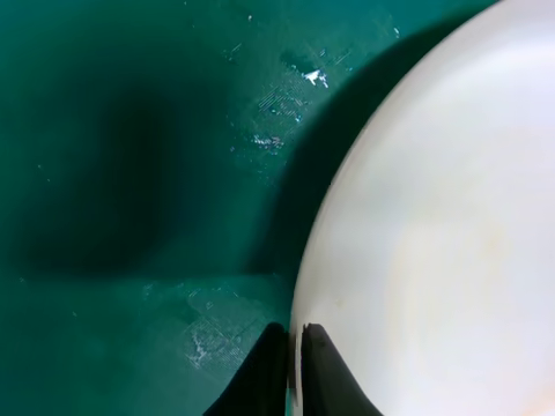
Quick one: depth of the spot at pixel (149,234)? Reply in plain English.
It's about 0.107 meters away.
What's the depth of the spot at pixel (552,391) in this frame? Reply in plain English.
Around 0.145 meters.
In this picture, how far from the camera is the spot at pixel (160,120)? Reply in plain English.
Approximately 0.101 meters.
Now determine: the spot at pixel (392,354) or the spot at pixel (57,180), which is farther from the camera? Reply in plain English.
The spot at pixel (392,354).
What's the as-the-crow-flies distance from the spot at pixel (57,180) to the spot at pixel (160,120)? Reply in plain English.
It comes to 0.031 meters.
How far back from the lens is the spot at pixel (301,149)? Reply in plain English.
0.110 meters from the camera.
